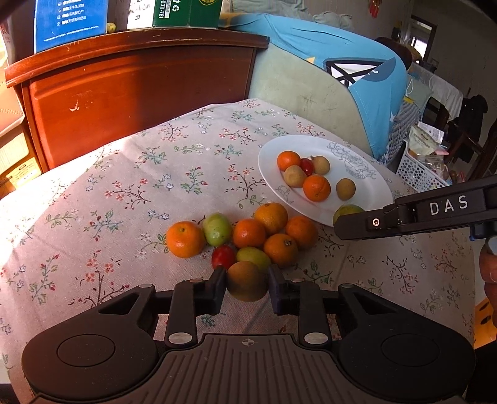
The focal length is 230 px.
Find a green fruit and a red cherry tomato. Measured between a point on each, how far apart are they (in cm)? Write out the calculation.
Green fruit: at (218, 230), depth ≈ 19.9 cm
Red cherry tomato: at (223, 255), depth ≈ 18.6 cm
Offset across the image ≈ 2.0 cm
Depth offset = 19.9 - 18.6 = 1.3 cm
Distance = sqrt(offset across the image^2 + depth offset^2) = sqrt(2.0^2 + 1.3^2) = 2.4 cm
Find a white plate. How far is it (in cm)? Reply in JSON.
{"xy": [373, 194], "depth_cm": 30.4}
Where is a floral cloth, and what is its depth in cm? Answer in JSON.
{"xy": [81, 233], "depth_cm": 18.8}
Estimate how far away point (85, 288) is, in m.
0.152
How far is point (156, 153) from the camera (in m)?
0.300
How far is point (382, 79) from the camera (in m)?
0.304
